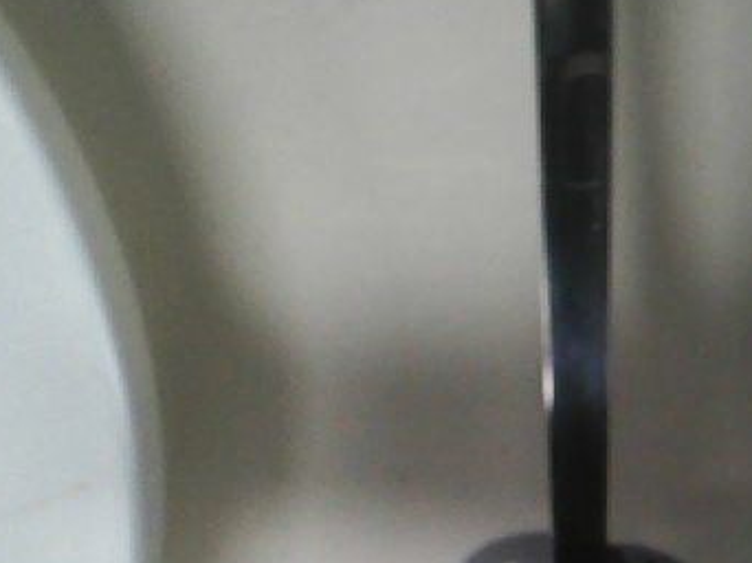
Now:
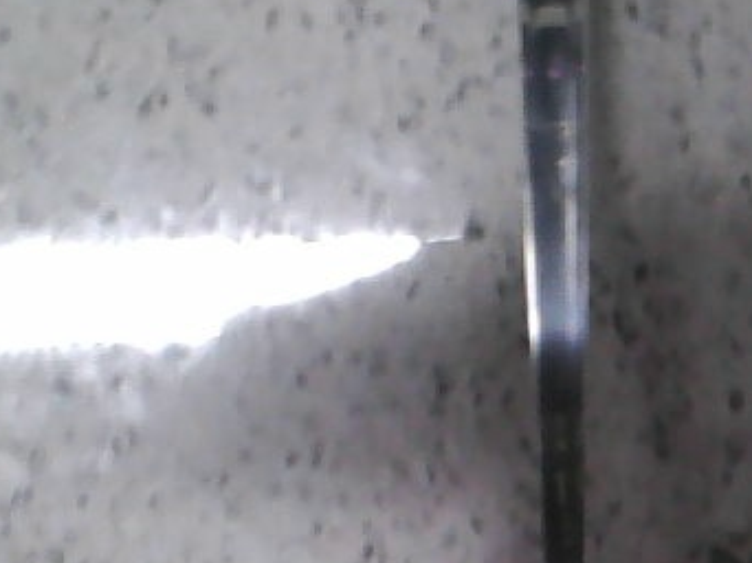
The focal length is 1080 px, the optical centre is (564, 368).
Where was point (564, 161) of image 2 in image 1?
moved
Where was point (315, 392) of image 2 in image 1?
out of view
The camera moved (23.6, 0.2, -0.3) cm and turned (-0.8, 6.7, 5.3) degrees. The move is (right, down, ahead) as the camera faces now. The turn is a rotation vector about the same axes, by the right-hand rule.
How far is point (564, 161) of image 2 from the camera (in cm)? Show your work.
In image 1: it moved, so can't triangulate
Depth: about 12.5 cm
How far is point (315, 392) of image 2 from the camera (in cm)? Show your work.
In image 1: out of view, so can't triangulate
Depth: about 13.7 cm
